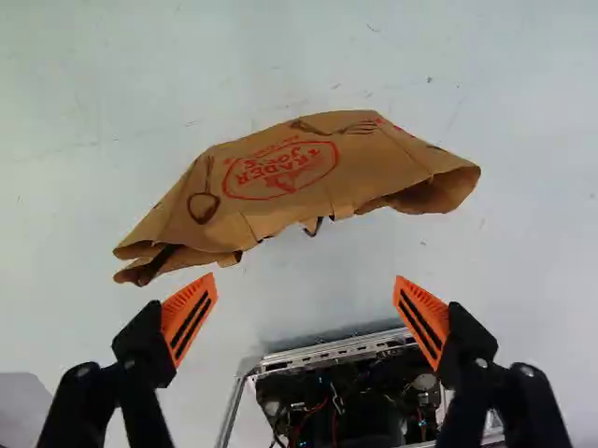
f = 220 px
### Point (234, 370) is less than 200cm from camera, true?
yes

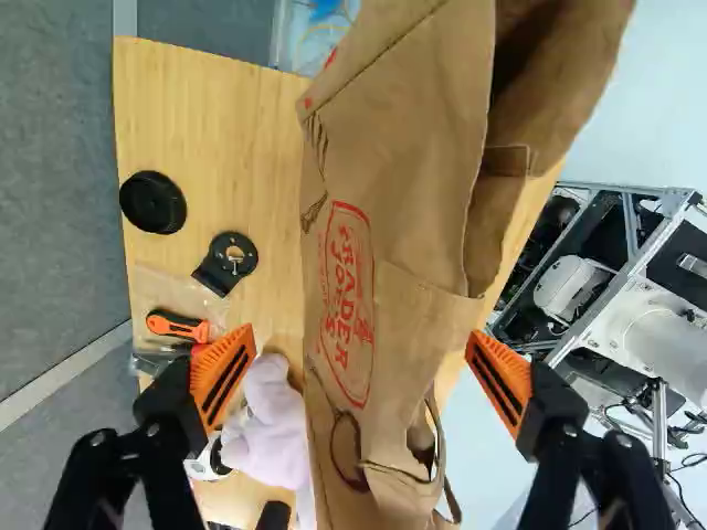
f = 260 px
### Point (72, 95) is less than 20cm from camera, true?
no

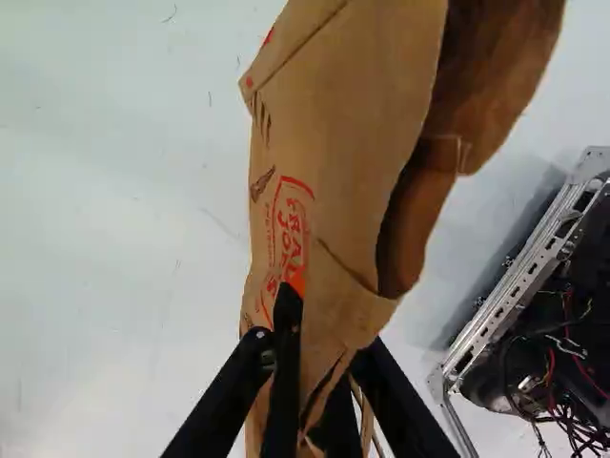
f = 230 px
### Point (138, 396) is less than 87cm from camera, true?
yes

